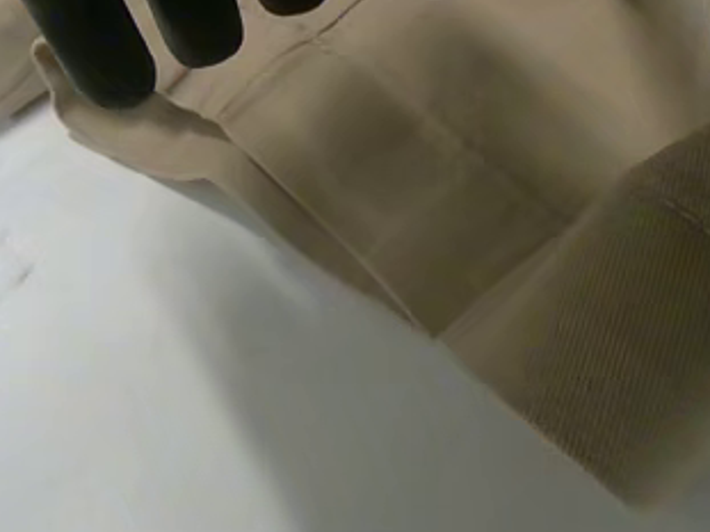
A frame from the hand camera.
Q1. Compare the depth of the surface at (197, 512) and the surface at (160, 160). Which is farther?
A1. surface at (160, 160)

Q2. Say the depth of the surface at (699, 526). Answer in centimetres. Just the number.
A2. 13.6

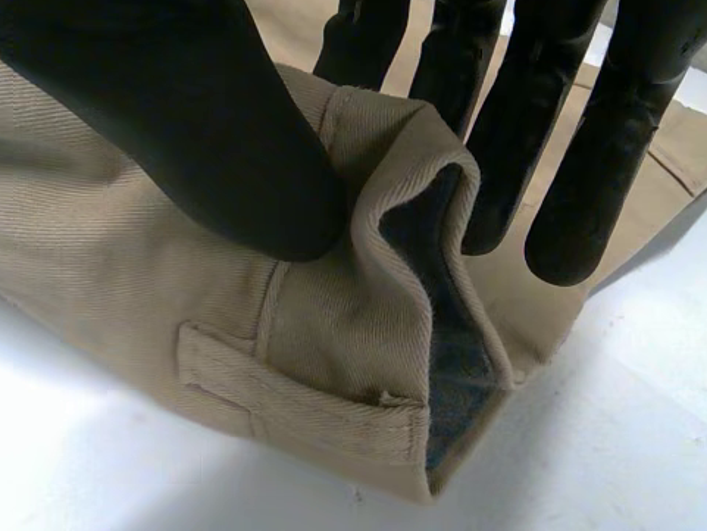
Q3. Compare the depth of the surface at (550, 477) and the surface at (669, 377). Which is farther?
A3. surface at (669, 377)

Q4. Say the depth of the surface at (532, 74). Answer in centimetres. Just the number.
A4. 13.1

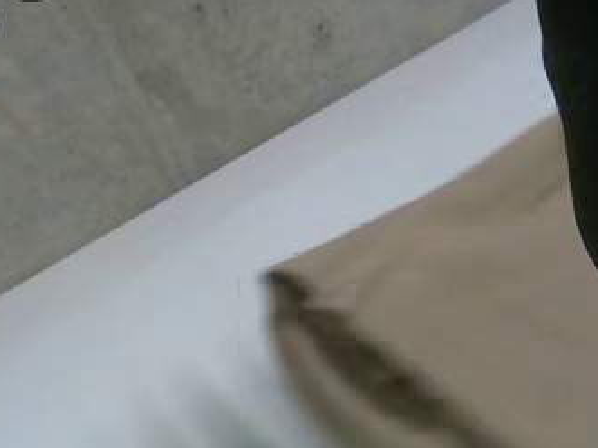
Q5. Compare the depth of the surface at (64, 185) and the surface at (244, 427). Which is farther?
A5. surface at (64, 185)

Q6. Say the depth of the surface at (196, 420). Answer in centimetres. Just the number.
A6. 30.1

